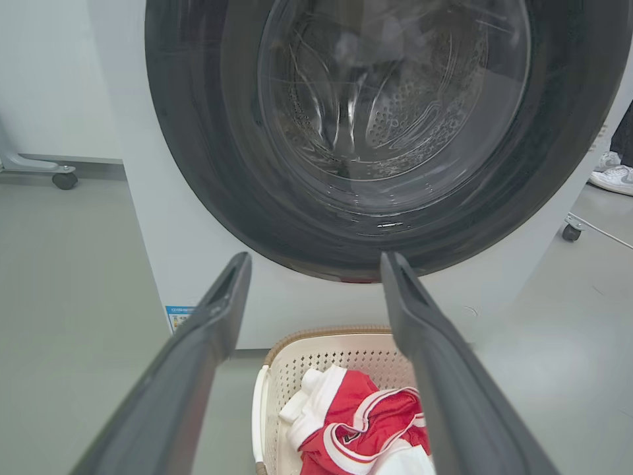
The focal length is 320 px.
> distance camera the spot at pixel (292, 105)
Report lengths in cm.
38.3 cm
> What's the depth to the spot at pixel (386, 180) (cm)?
45.1 cm
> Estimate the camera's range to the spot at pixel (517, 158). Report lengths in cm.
41.9 cm
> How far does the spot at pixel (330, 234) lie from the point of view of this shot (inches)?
17.2 in
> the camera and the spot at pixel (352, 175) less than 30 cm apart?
no
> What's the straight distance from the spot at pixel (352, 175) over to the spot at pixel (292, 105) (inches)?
4.7 in
